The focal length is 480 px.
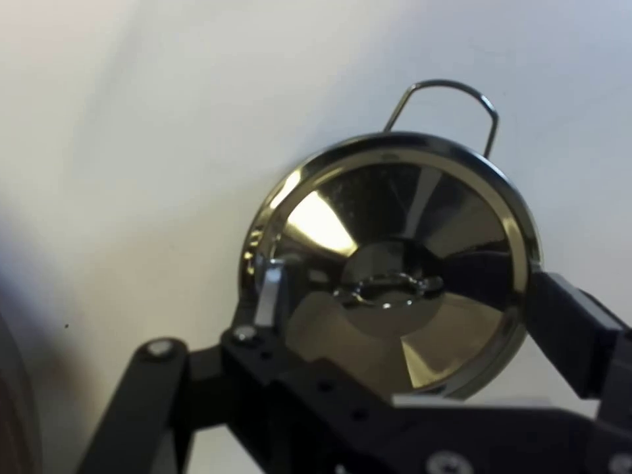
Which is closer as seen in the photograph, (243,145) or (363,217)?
(363,217)

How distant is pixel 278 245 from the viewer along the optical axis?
179 millimetres

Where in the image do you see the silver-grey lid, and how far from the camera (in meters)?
[349, 332], 0.182 meters

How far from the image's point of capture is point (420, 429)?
7.9 cm

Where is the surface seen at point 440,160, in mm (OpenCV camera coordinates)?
(44, -27, 171)

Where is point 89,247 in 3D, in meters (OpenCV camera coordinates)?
(-0.105, 0.005, 0.224)

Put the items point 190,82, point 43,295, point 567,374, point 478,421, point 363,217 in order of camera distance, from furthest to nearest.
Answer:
point 43,295
point 190,82
point 363,217
point 567,374
point 478,421

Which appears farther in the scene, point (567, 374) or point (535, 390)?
point (535, 390)

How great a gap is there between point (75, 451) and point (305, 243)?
0.176 metres

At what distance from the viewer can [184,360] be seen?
10.8 cm

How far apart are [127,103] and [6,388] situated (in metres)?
0.124

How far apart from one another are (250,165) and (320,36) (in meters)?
0.063

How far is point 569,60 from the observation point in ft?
0.688

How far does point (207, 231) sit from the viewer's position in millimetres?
223

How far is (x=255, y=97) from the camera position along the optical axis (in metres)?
0.210

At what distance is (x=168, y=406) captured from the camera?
93 mm

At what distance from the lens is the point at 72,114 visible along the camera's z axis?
0.690 ft

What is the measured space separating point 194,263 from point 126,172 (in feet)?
0.167
